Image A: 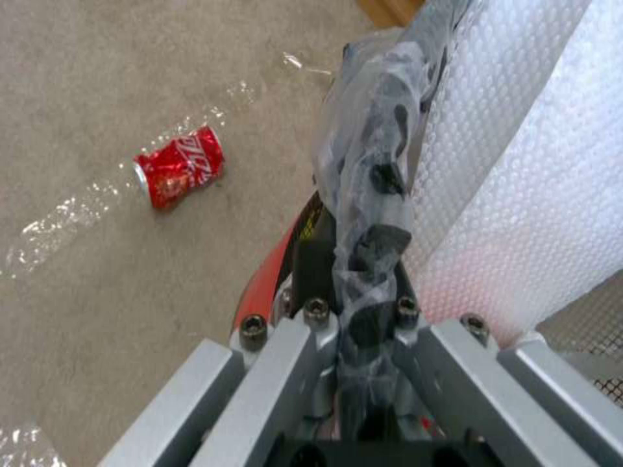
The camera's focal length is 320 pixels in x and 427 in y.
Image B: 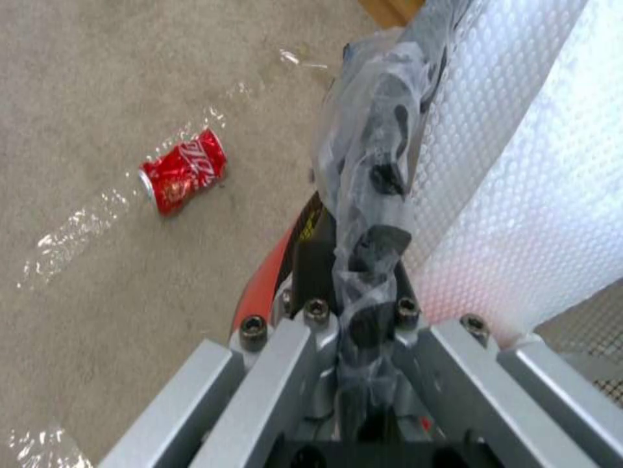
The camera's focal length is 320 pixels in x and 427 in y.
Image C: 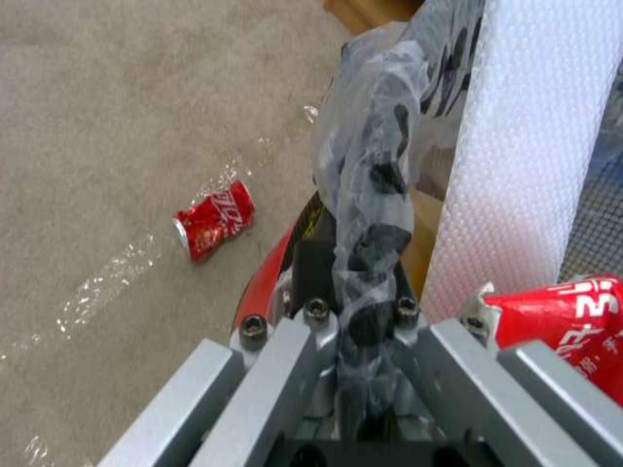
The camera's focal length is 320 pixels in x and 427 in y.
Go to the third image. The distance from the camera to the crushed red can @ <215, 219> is 51.2 cm.
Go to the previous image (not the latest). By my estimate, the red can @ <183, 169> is 48.7 cm from the camera.
